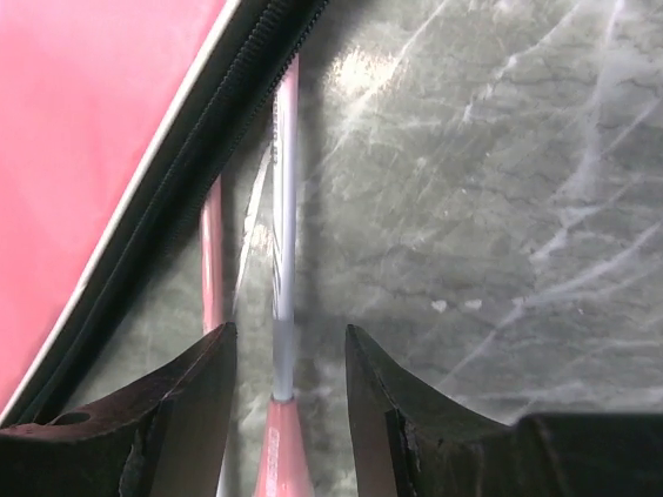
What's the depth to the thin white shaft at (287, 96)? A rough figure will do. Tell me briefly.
In camera coordinates, the thin white shaft at (287, 96) has a depth of 13 centimeters.
